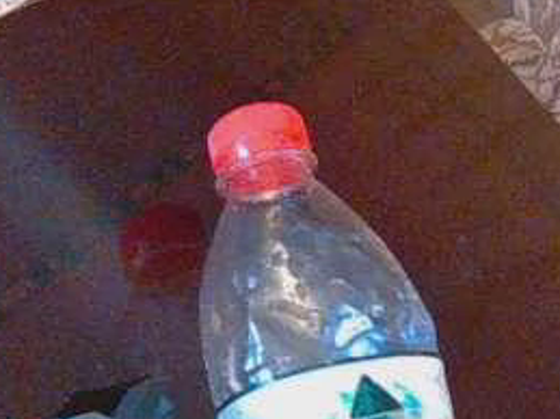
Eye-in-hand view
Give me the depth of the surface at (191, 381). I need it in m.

That's 0.270m.

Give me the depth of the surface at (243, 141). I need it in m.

That's 0.264m.

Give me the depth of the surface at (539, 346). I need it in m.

That's 0.379m.

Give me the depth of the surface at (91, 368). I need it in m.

That's 0.254m.

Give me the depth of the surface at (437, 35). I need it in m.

That's 0.458m.

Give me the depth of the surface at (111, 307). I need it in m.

That's 0.268m.

